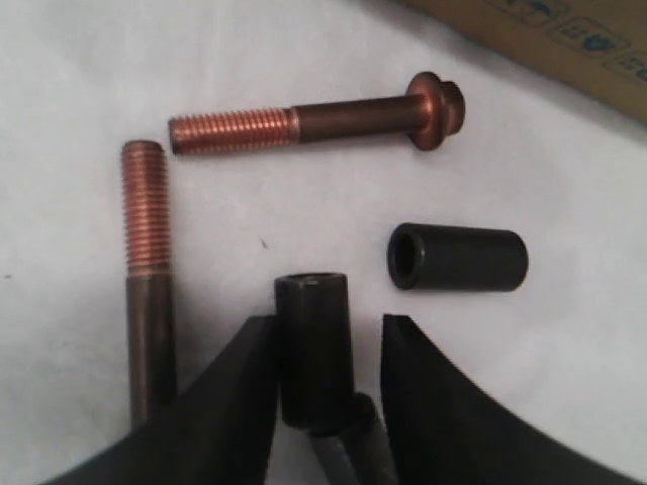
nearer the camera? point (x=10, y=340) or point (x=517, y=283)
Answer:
Point (x=10, y=340) is closer to the camera.
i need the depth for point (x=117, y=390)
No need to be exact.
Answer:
Somewhere near 5 in.
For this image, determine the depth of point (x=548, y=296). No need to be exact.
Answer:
About 7 in.
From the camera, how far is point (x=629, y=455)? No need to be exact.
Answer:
That's 7 in.
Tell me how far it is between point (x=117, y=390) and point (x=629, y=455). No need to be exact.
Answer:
About 7 in.
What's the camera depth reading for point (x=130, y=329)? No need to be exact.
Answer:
Around 4 in.
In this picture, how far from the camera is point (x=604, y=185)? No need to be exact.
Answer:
The depth is 7 in.
